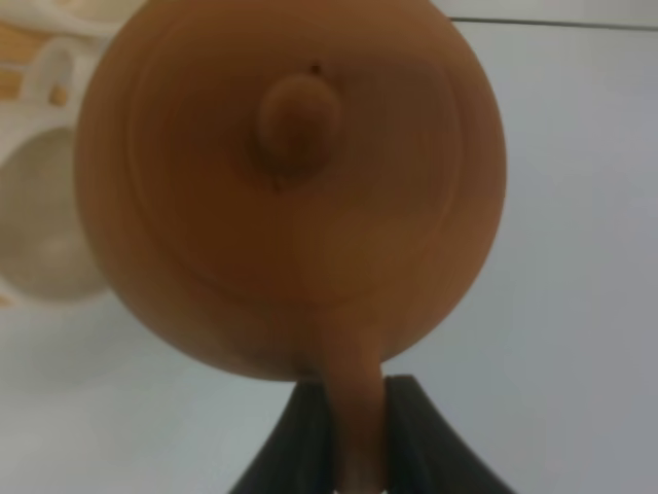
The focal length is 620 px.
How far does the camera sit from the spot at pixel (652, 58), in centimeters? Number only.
30.0
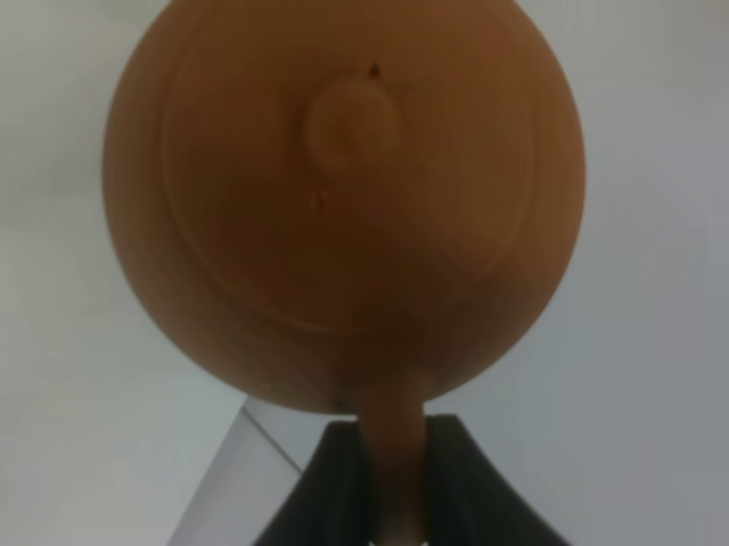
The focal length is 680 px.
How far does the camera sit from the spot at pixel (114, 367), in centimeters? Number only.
27.7
